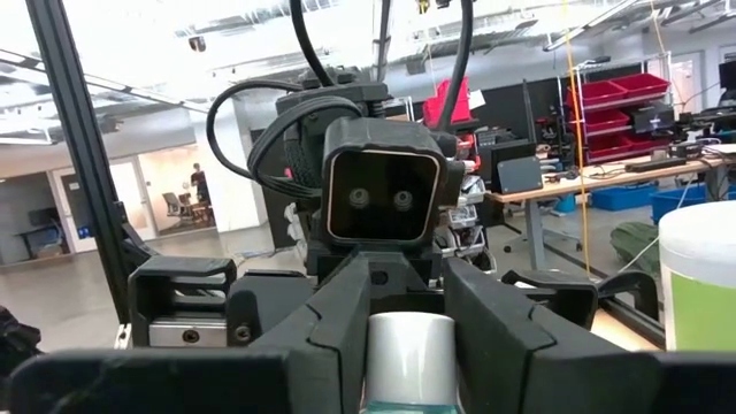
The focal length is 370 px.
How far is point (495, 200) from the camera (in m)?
2.276
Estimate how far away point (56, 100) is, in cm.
52.3
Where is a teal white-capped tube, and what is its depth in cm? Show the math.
Location: (409, 366)
Opposite edges: (367, 362), (455, 362)
Span in the image = 455 - 367 = 88 px
Physical span ≈ 2.1 cm
Depth = focal length * physical span / span in the image = 370 * 2.1 / 88 = 8.8 cm
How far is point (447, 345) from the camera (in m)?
0.088
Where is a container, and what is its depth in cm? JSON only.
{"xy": [696, 228], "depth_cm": 24.0}
